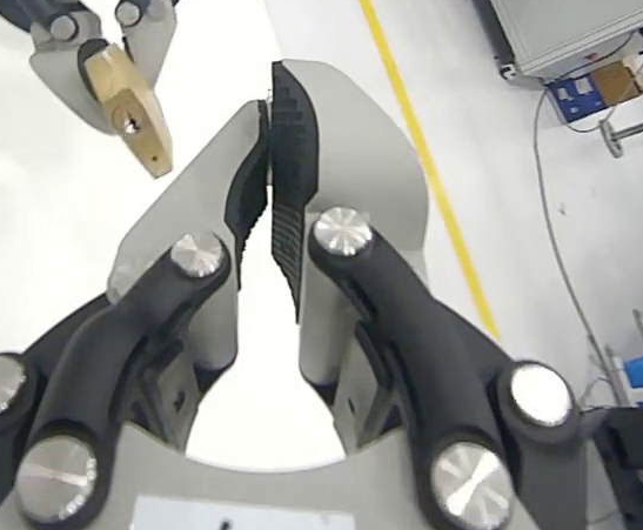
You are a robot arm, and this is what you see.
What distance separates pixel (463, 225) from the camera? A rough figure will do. ~8 feet
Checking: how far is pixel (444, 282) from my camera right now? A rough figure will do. ~7 feet
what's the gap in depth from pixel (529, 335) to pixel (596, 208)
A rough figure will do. ~4 feet
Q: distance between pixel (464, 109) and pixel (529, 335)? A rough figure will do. ~3 feet
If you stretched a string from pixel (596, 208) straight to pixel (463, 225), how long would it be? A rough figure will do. ~6 feet
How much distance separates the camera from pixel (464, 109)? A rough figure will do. ~9 feet
